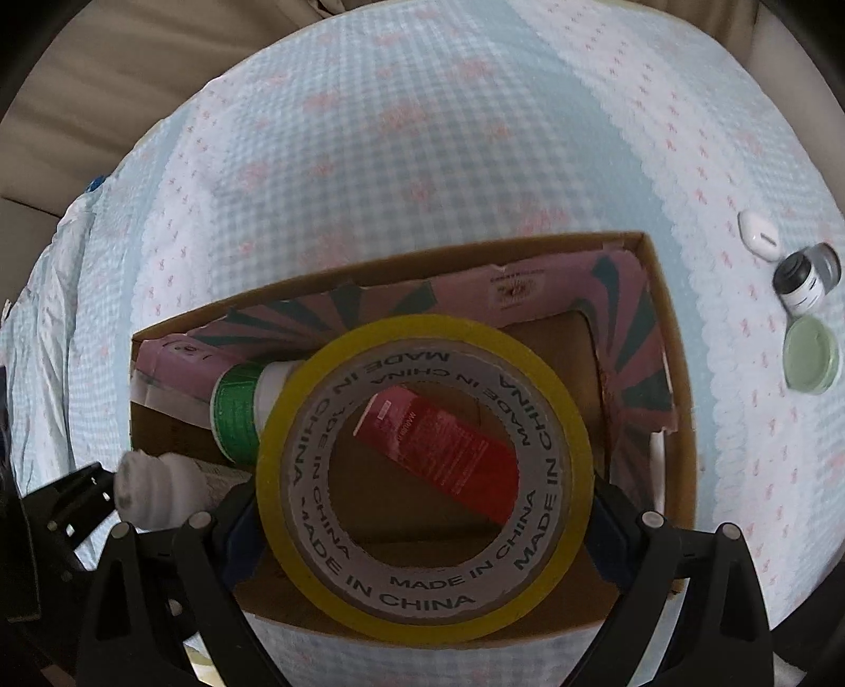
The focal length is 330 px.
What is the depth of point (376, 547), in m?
0.198
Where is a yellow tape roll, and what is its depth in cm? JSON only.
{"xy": [422, 597], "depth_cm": 8.2}
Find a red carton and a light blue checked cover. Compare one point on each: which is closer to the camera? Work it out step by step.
Red carton: pixel (449, 449), depth ≈ 17.1 cm
Light blue checked cover: pixel (396, 132), depth ≈ 23.7 cm
Compare the depths: 17.1 < 23.7
Closer: red carton
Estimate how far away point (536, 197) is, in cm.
21.0
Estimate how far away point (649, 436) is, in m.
0.118
